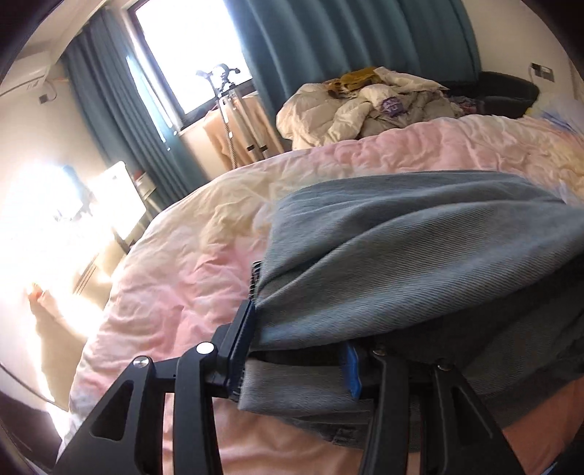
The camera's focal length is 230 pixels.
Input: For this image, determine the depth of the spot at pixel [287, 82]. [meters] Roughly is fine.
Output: The spot at pixel [287, 82] sits about 1.05 meters away.
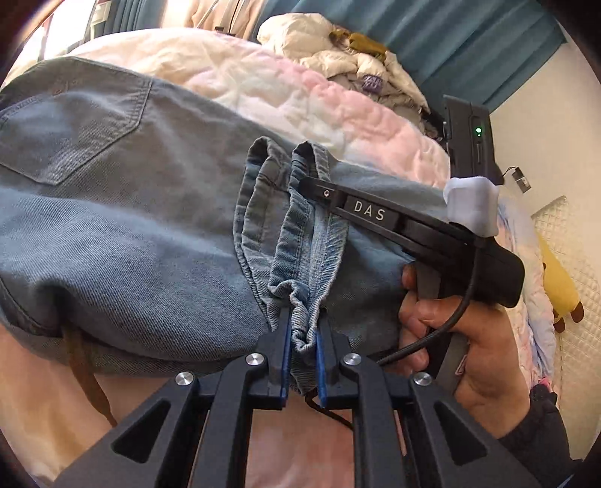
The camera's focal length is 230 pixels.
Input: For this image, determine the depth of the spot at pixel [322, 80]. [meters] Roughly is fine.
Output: The spot at pixel [322, 80] sits about 0.36 meters away.
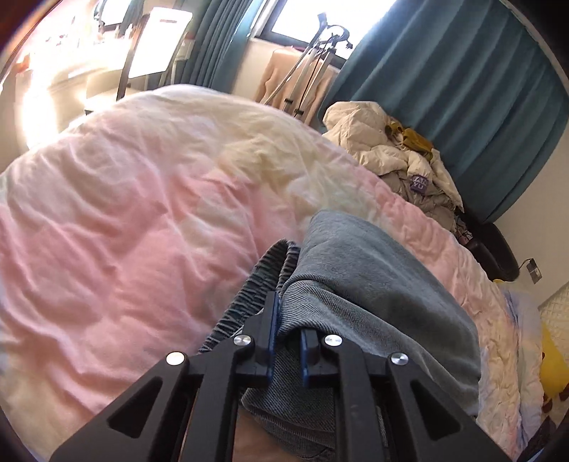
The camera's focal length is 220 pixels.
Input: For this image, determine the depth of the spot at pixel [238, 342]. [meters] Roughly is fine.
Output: The spot at pixel [238, 342] sits about 0.08 meters away.
